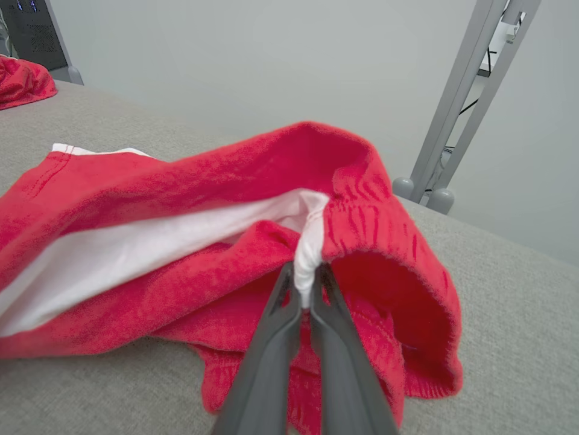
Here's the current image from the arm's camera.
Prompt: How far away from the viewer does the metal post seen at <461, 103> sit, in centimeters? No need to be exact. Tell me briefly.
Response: Around 44cm.

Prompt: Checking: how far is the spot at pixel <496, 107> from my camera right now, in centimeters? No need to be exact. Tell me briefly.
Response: Its depth is about 42cm.

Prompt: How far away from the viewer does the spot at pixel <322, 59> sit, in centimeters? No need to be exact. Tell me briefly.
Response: That's 52cm.

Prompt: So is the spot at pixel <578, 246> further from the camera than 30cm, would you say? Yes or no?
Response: Yes.

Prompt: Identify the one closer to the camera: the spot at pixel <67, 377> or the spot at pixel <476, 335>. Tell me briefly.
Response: The spot at pixel <67, 377>.

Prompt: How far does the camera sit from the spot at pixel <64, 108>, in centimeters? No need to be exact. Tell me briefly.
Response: 38cm from the camera.

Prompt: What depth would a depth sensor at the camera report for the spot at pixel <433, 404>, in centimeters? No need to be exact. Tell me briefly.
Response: 13cm from the camera.

